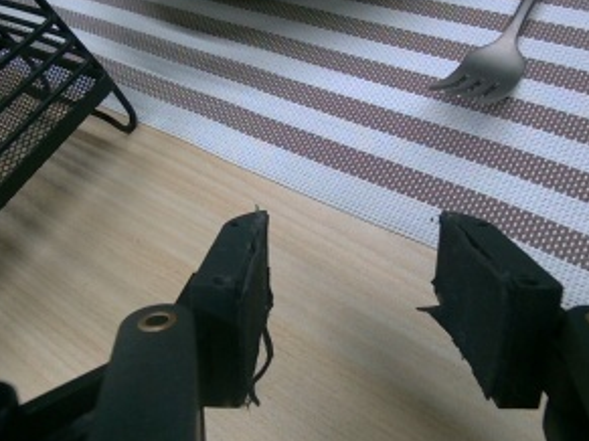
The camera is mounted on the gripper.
the depth at the spot at 132,183 in inches? About 7.3 inches from the camera.
Is the spot at 413,17 more distant from the camera than 4 inches? Write 1 for yes and 0 for no. 1
Let me know the depth of the spot at 549,65. (in inches) I'd estimate 6.6 inches.
Tell me the distance from the camera to the spot at 403,35. (in inches) That's 7.6 inches.
Give me the range from the camera to the spot at 25,330. (in inches) Approximately 6.4 inches.
Let me know the depth of the spot at 525,346. (in inches) Maybe 2.7 inches.
please estimate depth for the spot at 559,421
(in inches) Approximately 2.5 inches.
